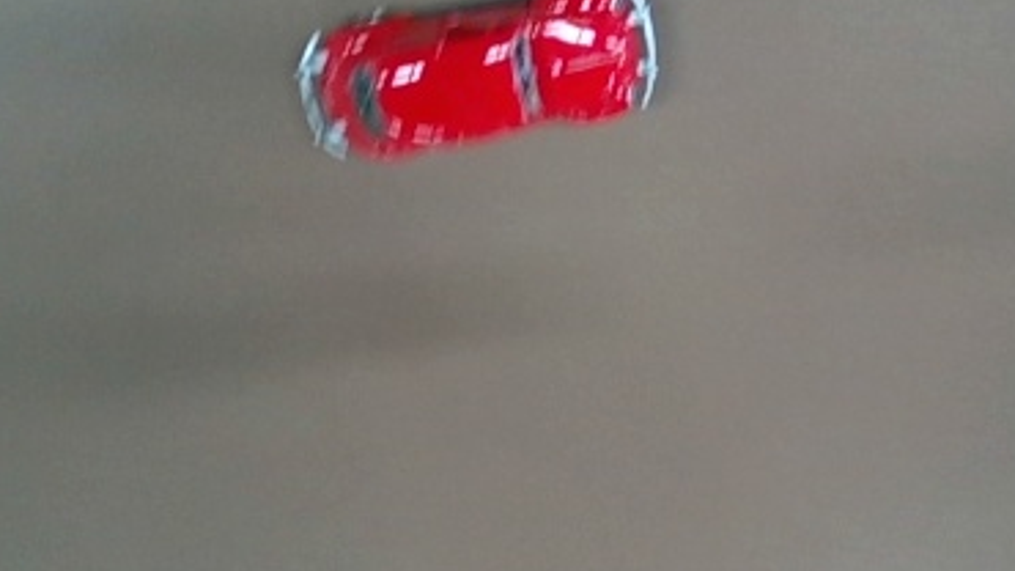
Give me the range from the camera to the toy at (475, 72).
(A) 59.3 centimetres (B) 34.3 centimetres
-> (B)
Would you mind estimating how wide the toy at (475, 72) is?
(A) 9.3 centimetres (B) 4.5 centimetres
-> (B)
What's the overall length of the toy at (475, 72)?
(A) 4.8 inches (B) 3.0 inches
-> (A)
